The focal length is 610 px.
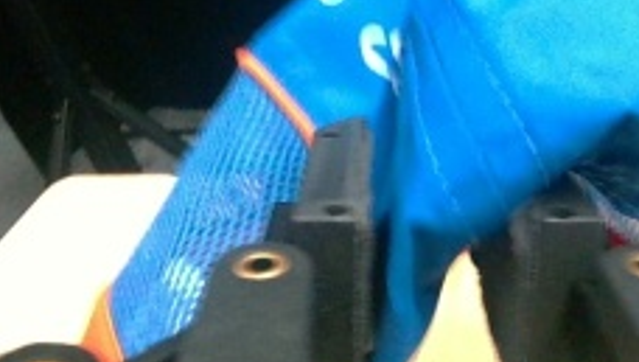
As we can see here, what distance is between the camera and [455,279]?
0.437 meters

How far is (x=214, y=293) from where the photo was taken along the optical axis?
0.067 meters

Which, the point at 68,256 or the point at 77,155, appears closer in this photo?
the point at 68,256

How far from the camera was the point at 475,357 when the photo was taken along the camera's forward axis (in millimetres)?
383

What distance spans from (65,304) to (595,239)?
501 millimetres

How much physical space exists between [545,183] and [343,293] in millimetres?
39

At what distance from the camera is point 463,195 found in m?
0.099

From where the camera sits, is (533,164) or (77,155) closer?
(533,164)

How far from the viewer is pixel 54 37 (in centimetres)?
138.1

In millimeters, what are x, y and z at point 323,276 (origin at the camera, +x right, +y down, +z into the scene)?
(1, 12, 77)

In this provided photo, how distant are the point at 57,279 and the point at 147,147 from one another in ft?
4.390

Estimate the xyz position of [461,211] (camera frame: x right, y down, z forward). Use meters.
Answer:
(0.024, 0.005, 0.100)

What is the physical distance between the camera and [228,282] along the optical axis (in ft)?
0.228

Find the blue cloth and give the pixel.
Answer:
(553, 79)

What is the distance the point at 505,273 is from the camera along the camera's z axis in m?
0.082

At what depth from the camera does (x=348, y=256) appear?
2.99 inches

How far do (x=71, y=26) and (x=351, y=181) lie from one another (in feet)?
4.894

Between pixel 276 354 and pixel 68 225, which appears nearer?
pixel 276 354
